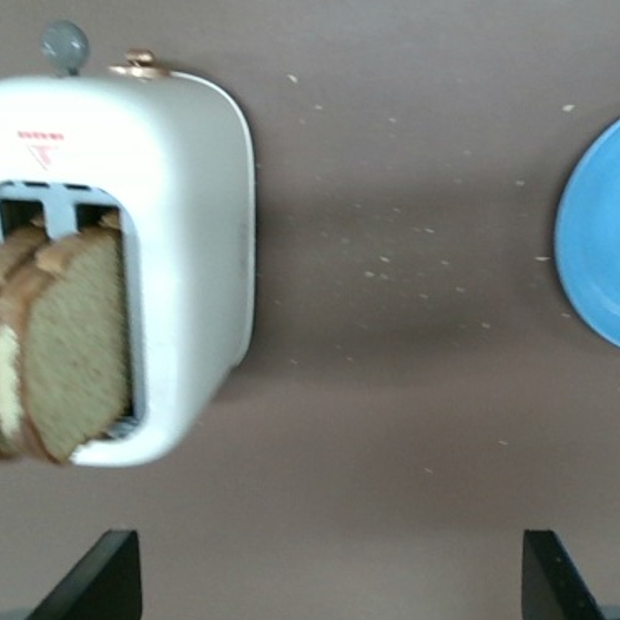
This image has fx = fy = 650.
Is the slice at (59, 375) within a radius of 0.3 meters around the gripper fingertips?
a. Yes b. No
a
